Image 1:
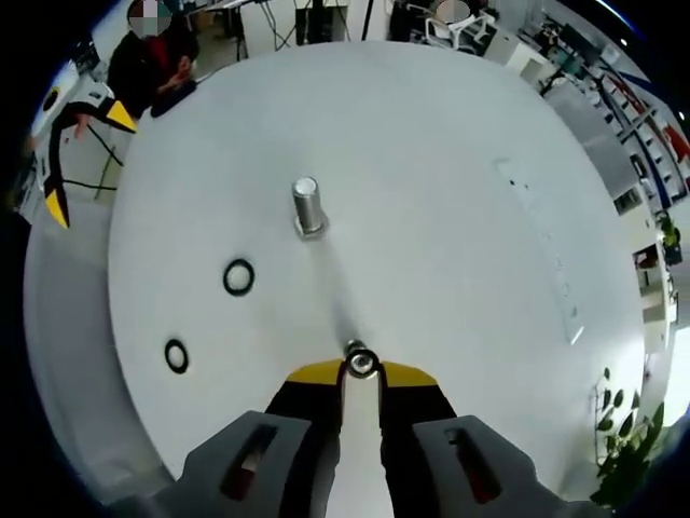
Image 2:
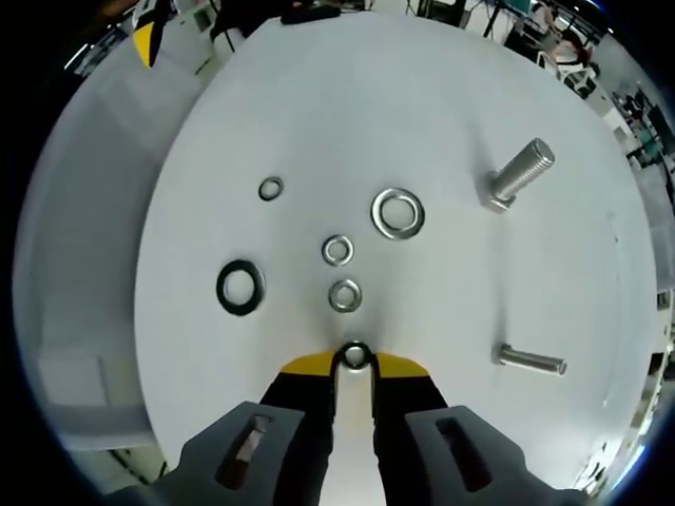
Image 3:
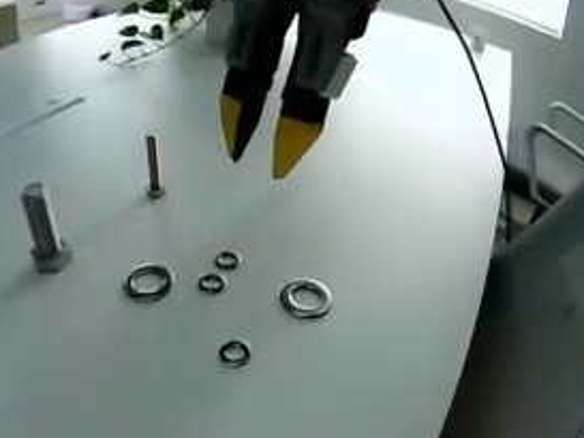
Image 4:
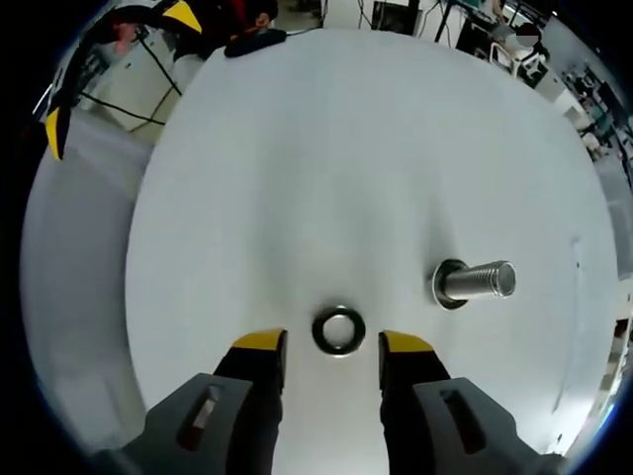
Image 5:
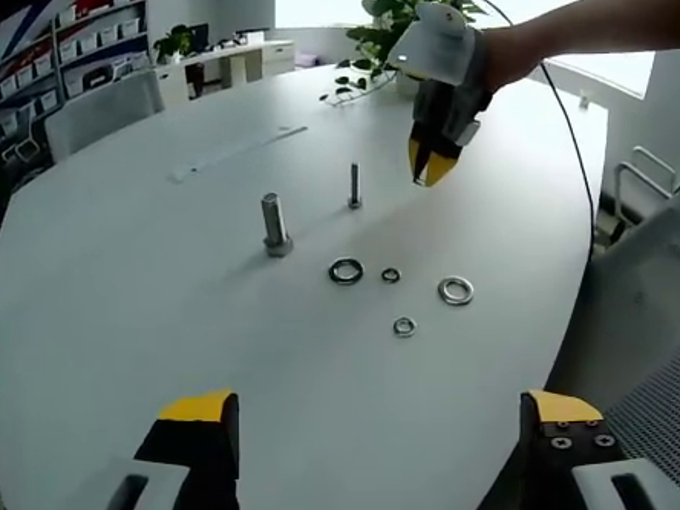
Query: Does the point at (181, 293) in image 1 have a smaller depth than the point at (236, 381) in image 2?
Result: no
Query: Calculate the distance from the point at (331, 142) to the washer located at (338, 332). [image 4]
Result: 0.147 meters
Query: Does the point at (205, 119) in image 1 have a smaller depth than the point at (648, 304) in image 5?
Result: no
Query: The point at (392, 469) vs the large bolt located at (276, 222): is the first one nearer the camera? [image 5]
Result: yes
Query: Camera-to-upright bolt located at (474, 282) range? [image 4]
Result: 0.089 meters
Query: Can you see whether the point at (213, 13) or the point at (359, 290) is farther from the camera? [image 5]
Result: the point at (213, 13)
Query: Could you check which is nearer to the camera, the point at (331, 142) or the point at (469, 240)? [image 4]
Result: the point at (469, 240)
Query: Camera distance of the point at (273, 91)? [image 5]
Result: 0.926 meters
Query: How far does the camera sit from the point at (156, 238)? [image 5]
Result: 0.378 meters
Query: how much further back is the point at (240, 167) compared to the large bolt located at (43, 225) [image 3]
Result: 0.168 meters
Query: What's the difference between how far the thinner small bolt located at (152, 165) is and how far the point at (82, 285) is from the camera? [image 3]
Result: 0.090 meters
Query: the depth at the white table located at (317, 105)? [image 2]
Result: 0.161 meters
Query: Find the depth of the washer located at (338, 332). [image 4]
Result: 0.128 meters
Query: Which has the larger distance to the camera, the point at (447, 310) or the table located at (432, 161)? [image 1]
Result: the table located at (432, 161)
